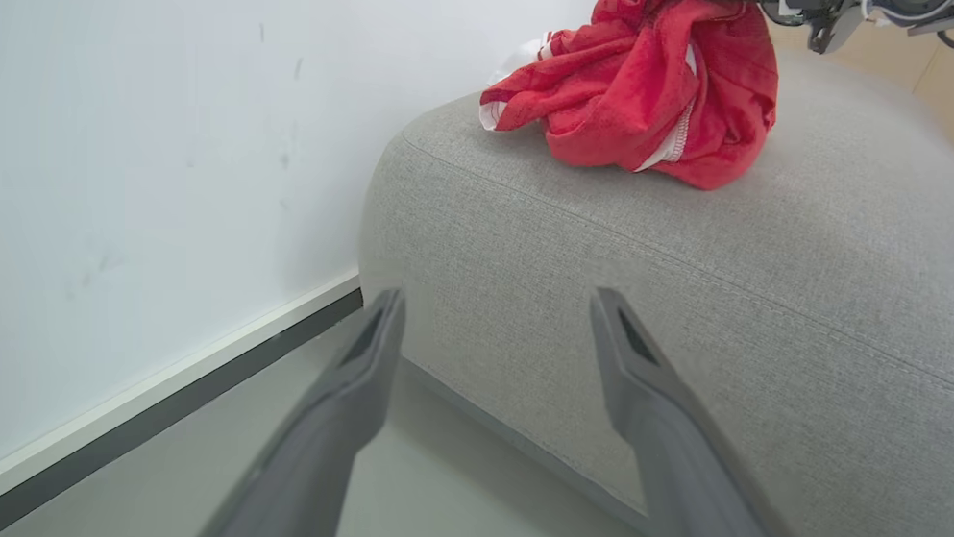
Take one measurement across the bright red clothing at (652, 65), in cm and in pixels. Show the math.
Physical span ≈ 15.3 cm
Opposite edges: (593, 12), (755, 158)
Span in pixels = sqrt((755 - 593)^2 + (158 - 12)^2) = 218 px
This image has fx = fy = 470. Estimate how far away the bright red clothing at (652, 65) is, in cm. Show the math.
Depth = focal length * physical span / span in pixels = 470 * 15.3 / 218 = 33.0 cm
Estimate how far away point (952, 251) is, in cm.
31.4
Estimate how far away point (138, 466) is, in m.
0.443
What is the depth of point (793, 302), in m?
0.288
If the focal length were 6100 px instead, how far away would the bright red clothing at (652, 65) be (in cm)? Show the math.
Depth = focal length * physical span / span in pixels = 6100 * 15.3 / 218 = 428.1 cm
